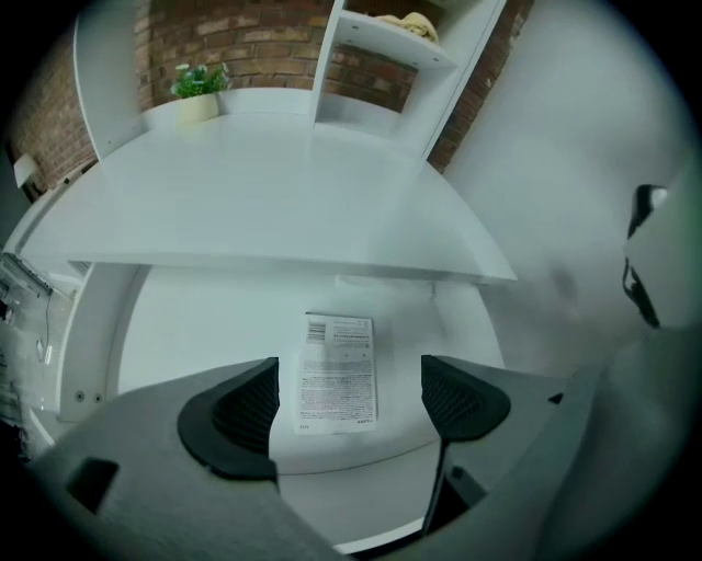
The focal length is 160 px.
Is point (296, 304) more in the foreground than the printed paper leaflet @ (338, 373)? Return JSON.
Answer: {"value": false}
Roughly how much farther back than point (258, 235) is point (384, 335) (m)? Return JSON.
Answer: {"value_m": 0.106}
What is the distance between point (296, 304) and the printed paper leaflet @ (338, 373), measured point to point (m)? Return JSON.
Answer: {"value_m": 0.103}
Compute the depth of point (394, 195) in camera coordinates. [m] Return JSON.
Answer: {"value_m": 0.188}
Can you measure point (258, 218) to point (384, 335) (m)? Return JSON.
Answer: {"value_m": 0.201}
